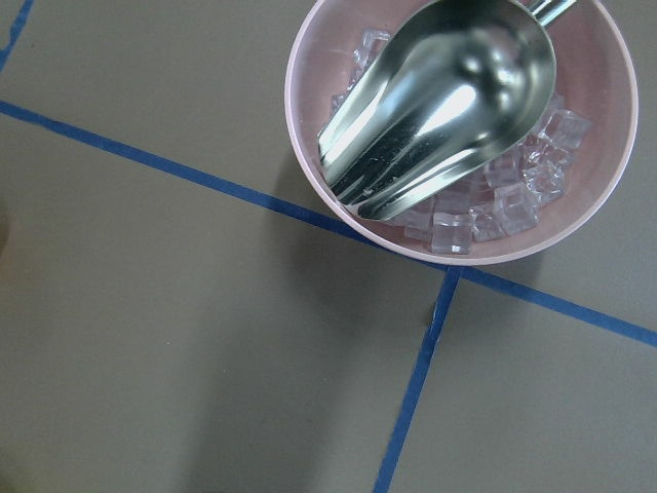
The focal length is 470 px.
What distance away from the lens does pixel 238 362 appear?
13.57 inches

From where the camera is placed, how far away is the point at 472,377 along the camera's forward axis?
0.337 m

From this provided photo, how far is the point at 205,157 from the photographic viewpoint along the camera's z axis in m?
0.369

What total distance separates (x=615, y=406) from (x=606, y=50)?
0.237 meters

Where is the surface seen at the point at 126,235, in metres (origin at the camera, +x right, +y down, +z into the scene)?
(-0.155, -0.007, 0.362)

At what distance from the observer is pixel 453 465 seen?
328 millimetres

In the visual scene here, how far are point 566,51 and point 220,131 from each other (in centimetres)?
25.0

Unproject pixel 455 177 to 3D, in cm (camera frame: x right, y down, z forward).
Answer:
(7.4, -4.0, 27.9)

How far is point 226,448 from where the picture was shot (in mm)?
336

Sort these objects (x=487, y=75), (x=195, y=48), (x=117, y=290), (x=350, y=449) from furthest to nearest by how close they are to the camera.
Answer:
(x=195, y=48), (x=117, y=290), (x=350, y=449), (x=487, y=75)

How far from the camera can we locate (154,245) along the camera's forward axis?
0.360 meters

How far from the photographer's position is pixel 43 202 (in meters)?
0.369

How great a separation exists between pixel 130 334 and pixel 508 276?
281mm

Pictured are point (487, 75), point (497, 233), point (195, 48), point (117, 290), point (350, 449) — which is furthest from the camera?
point (195, 48)

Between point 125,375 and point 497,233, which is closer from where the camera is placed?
point 497,233

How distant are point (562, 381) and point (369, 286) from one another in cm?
15.1

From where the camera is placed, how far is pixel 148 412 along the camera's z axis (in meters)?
0.342

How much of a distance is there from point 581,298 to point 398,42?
221mm

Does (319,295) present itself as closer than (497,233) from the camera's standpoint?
No

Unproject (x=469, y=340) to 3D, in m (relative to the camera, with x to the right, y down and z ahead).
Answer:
(0.100, 0.069, 0.341)

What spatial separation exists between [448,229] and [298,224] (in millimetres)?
113

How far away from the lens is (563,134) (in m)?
0.307

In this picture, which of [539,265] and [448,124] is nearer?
[448,124]
